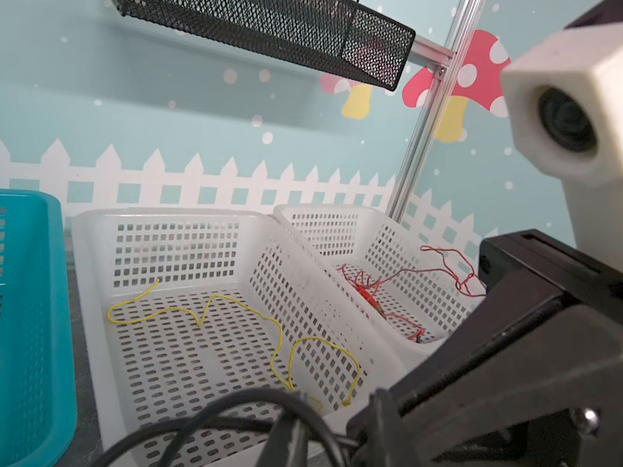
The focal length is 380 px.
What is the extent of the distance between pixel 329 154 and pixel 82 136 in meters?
0.423

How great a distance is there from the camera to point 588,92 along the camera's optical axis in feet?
0.246

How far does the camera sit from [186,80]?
54.7cm

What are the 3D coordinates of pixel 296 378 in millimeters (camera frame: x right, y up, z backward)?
(-15, -161, -479)

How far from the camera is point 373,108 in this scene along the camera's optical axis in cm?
77.1

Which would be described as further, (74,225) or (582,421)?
(74,225)

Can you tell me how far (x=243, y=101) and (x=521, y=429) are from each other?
1.891ft

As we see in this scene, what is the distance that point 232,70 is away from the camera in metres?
0.576

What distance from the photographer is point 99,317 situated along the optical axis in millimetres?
340

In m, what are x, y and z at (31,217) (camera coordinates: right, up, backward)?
(-0.327, 0.020, -0.469)

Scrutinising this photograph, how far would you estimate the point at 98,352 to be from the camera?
307mm

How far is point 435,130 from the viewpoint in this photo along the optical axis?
855 mm

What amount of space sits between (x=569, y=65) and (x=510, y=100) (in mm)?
23

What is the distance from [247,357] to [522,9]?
2.524ft

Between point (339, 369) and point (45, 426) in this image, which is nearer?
point (45, 426)

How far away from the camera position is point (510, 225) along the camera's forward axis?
732mm

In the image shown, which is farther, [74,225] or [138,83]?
[138,83]

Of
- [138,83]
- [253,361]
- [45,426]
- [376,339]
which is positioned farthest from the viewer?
[138,83]

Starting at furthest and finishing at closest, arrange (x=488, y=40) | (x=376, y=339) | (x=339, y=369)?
(x=488, y=40), (x=339, y=369), (x=376, y=339)

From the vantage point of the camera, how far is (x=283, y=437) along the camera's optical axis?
8.3 cm

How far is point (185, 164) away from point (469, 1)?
0.655 meters

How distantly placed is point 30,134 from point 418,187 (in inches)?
29.15

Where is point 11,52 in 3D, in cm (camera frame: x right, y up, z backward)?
(-33.7, 19.3, -43.3)
